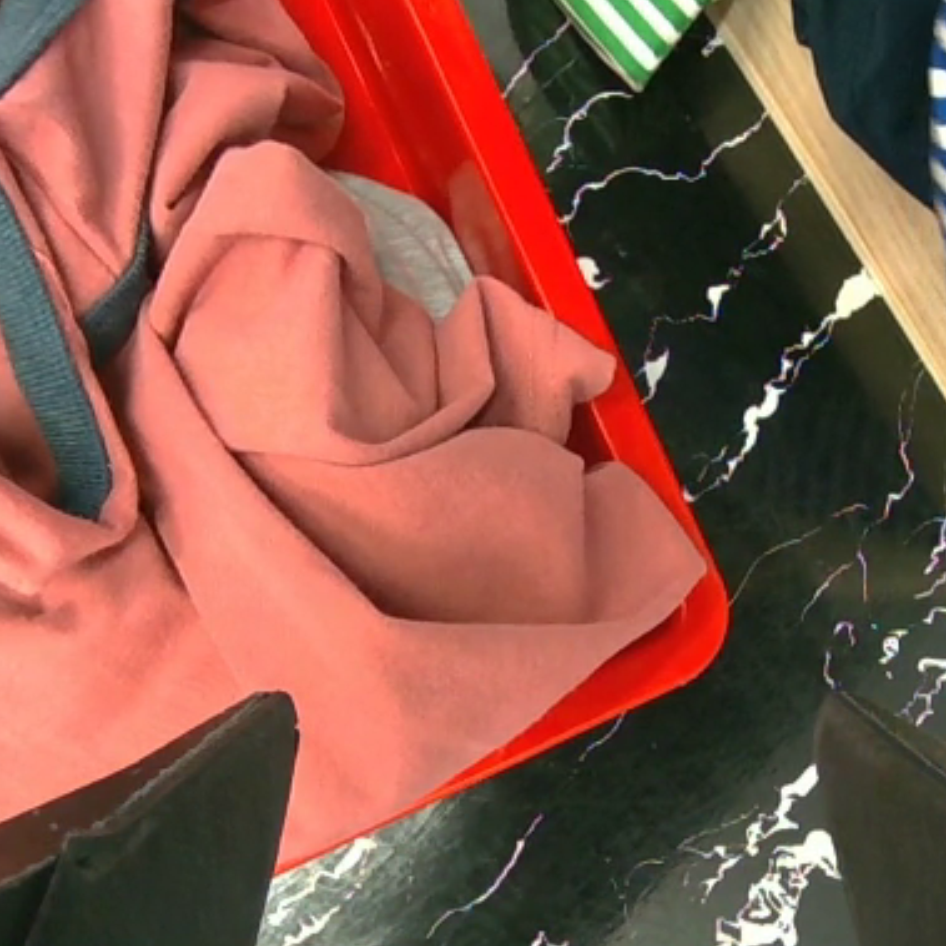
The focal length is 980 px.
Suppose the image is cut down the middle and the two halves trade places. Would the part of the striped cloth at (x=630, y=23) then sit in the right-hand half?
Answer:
no
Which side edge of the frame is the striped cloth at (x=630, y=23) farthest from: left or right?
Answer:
left
